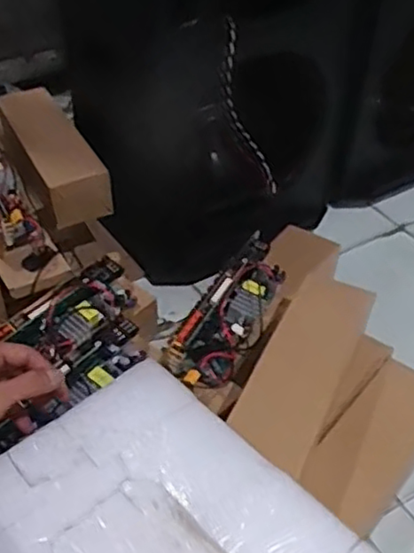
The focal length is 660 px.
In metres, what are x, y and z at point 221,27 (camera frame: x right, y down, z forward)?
(0.017, -0.335, 0.919)

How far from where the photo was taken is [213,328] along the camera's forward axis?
2.785 ft

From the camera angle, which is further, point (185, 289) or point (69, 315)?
point (185, 289)

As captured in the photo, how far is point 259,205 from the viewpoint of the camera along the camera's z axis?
1131mm

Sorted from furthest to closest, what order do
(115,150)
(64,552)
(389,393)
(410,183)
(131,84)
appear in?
(410,183), (115,150), (131,84), (389,393), (64,552)

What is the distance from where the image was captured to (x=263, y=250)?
3.133 ft

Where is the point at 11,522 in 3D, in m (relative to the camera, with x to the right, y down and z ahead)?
(-0.130, 0.164, 0.420)

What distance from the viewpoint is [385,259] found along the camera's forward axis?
1.125 m

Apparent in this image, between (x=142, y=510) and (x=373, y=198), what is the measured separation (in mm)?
917

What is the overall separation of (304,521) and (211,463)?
7.4 centimetres

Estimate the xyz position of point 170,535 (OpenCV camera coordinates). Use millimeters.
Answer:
(-24, 172, 428)

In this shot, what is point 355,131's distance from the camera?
112.9 centimetres

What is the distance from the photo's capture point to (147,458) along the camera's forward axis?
1.534 feet

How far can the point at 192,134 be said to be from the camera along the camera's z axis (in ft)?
3.522

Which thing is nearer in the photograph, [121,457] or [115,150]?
[121,457]

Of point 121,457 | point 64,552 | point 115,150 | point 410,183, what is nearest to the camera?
point 64,552

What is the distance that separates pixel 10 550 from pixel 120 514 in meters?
0.076

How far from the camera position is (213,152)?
1.087 m

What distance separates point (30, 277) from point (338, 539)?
0.560 m

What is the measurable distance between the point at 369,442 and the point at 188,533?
0.382 m

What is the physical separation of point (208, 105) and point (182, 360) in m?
0.438

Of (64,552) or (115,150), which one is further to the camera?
(115,150)

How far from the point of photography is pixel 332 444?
75.7 cm
